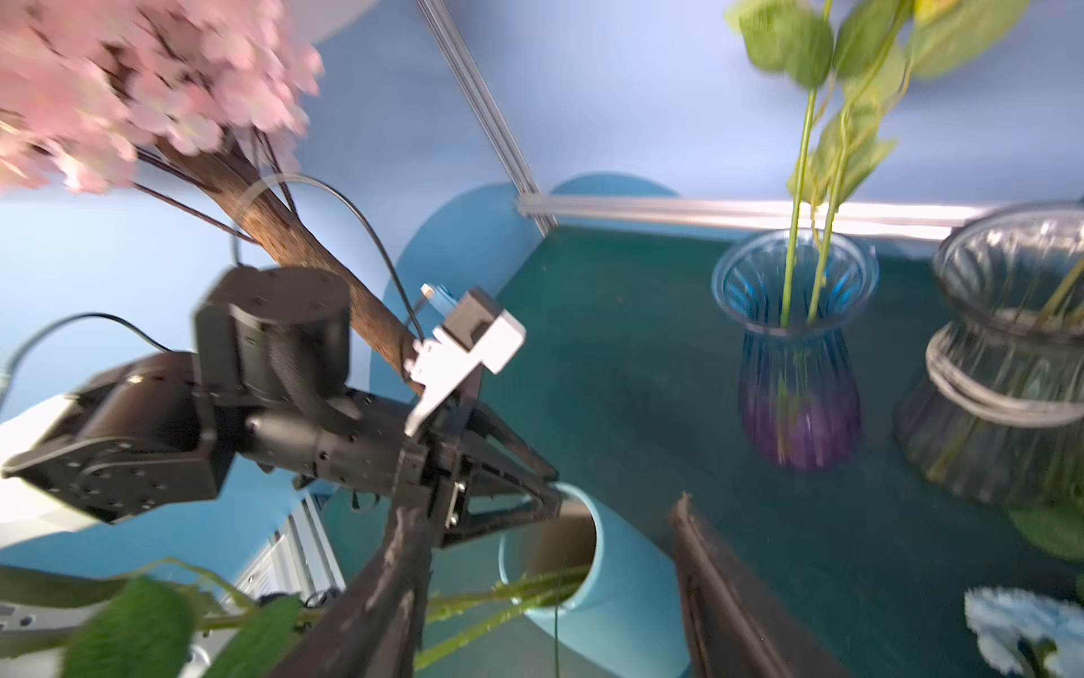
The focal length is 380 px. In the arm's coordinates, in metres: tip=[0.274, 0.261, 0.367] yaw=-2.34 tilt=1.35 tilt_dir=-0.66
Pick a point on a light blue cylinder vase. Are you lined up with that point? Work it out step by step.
Light blue cylinder vase: at (619, 620)
Where the gripper would land, going straight down: below the image
Gap right in the image ~ -0.043 m
Gap up in the image ~ 0.033 m
Image right, in the arm's axes = (cos(yaw), sin(yaw)) = (cos(-2.34), sin(-2.34)) = (-0.696, -0.718)
Image up, in the arm's axes = (-sin(yaw), cos(yaw)) = (0.718, -0.696)
Move = gap right * image right + gap up * image up = -0.043 * (-0.696, -0.718) + 0.033 * (0.718, -0.696) = (0.054, 0.008) m
Target = tip + move = (0.274, 0.261) + (0.054, 0.008) = (0.328, 0.269) m
Length of the move = sqrt(0.054**2 + 0.008**2) = 0.055 m
Lined up (within 0.02 m)? 0.055 >= 0.02, so no
